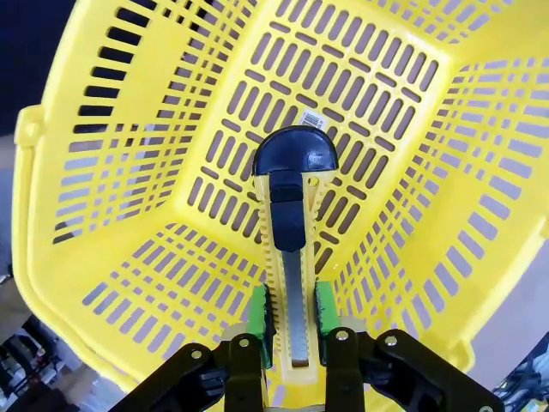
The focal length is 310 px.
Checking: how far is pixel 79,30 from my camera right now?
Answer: 116 millimeters
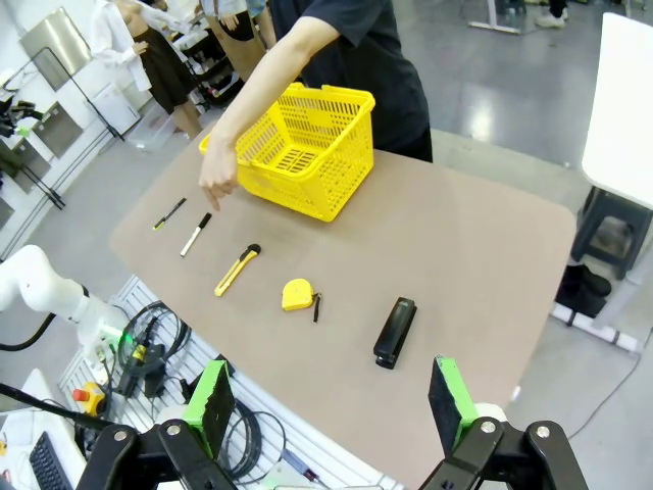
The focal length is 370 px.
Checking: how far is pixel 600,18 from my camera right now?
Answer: 2453 millimeters
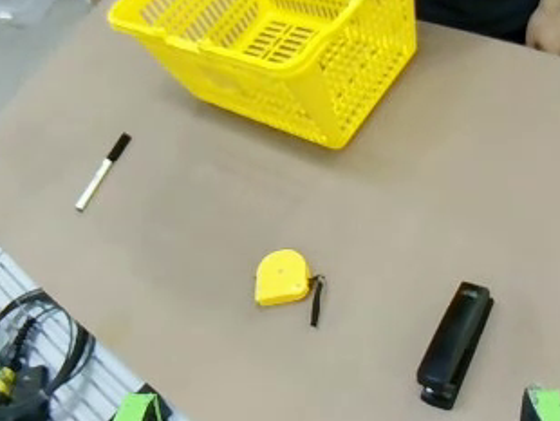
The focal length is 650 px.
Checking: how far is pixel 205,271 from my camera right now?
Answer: 781 millimeters
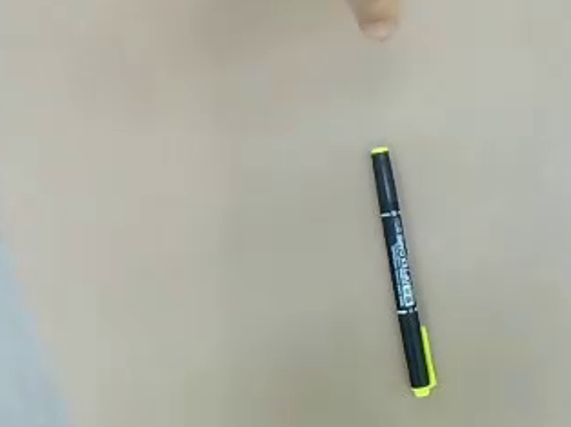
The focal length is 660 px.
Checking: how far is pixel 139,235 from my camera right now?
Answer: 374 millimeters
